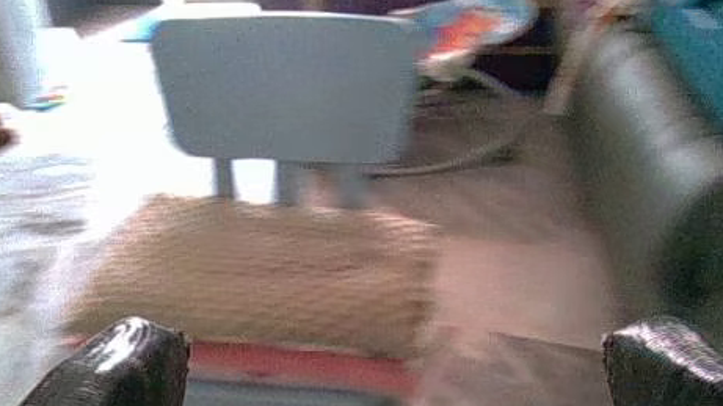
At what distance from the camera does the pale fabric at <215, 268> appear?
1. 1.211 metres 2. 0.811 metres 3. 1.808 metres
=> 2
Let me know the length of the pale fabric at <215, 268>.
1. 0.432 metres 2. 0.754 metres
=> 1
